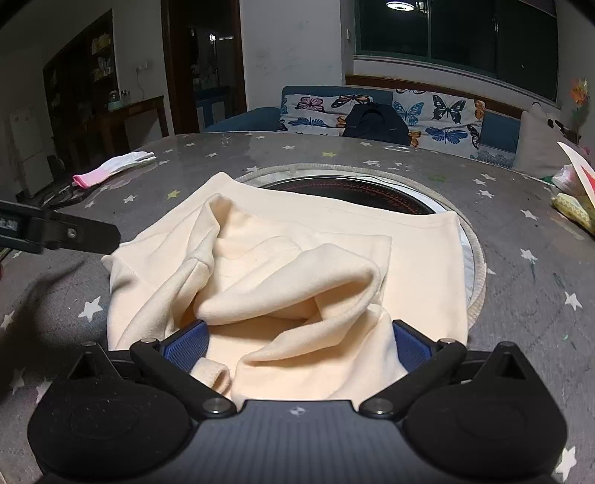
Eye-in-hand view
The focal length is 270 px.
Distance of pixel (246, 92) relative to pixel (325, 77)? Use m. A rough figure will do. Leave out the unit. 0.7
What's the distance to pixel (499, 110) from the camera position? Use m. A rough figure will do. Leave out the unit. 1.4
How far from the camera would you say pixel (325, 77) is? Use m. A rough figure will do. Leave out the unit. 1.7
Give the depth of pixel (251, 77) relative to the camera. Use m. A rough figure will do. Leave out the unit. 1.9
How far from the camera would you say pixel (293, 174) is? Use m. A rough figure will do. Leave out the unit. 0.4
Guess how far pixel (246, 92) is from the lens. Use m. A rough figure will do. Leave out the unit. 2.0
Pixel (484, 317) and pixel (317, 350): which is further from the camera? pixel (484, 317)
